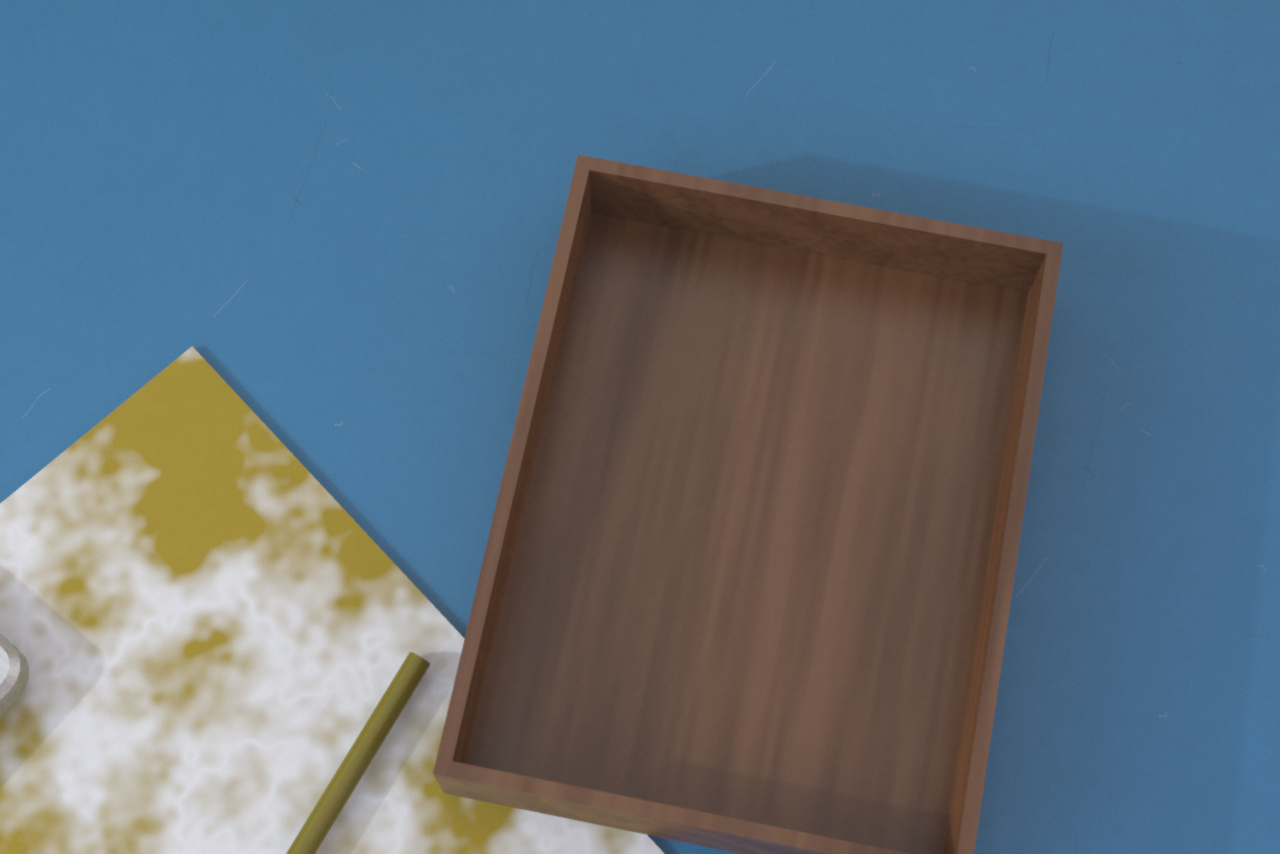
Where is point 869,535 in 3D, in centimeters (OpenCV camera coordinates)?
(5.8, 2.7, 51.9)

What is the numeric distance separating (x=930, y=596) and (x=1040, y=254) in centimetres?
9.0

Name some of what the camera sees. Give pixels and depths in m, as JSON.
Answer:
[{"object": "tray", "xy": [756, 522], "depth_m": 0.520}]

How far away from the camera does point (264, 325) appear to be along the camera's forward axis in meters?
0.542

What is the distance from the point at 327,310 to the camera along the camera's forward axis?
54.4 cm

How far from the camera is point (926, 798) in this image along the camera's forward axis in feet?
1.631

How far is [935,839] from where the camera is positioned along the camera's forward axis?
0.494 meters

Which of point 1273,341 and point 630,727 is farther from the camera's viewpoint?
point 1273,341

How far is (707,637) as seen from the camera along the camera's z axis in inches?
20.08

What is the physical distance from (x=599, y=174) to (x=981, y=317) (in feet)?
0.350

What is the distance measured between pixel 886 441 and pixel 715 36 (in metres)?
0.127

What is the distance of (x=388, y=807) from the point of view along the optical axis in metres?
0.499

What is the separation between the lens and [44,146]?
1.834 feet

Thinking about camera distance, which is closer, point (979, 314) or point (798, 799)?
point (798, 799)

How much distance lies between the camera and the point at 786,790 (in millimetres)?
498

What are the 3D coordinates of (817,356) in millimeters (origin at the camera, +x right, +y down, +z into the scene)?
(46, -18, 534)

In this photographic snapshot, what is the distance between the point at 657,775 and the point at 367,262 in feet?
0.517
